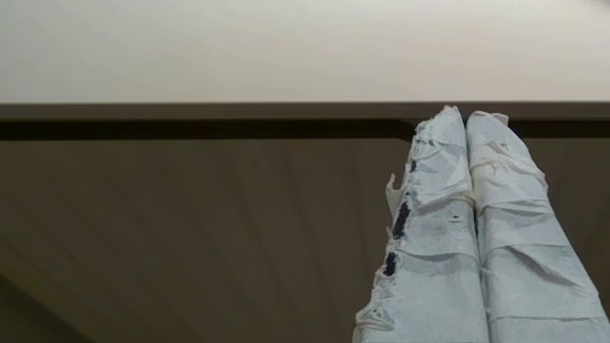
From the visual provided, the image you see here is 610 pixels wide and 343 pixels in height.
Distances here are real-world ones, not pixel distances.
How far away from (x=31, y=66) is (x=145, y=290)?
0.299m

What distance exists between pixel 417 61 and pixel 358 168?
8.9 centimetres

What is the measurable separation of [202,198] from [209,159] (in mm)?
56

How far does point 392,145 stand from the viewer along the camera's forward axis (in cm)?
40.1

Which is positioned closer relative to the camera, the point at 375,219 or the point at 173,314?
the point at 375,219

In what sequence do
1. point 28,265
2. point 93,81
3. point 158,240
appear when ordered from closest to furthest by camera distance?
1. point 93,81
2. point 158,240
3. point 28,265

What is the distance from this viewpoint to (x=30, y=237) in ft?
1.905

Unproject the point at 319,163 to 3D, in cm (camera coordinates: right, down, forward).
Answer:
(1.2, -0.6, 43.0)

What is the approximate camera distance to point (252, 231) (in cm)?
52.8

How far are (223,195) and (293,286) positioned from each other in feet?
0.590

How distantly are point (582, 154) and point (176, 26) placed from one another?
29.8 cm

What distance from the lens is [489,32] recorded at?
0.395m

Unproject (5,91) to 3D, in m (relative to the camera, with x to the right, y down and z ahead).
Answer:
(-0.191, -0.052, 0.428)

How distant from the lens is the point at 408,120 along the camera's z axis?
0.386 m

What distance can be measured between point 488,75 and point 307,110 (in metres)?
0.118

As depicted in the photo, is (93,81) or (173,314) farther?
(173,314)

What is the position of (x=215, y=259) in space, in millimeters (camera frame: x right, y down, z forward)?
(-80, 82, 582)

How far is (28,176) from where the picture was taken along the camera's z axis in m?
0.489

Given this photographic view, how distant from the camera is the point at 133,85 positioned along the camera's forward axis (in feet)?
1.358

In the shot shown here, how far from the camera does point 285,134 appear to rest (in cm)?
40.9

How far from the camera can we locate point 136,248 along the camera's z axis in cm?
57.7

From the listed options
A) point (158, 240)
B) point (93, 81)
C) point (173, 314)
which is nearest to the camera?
point (93, 81)
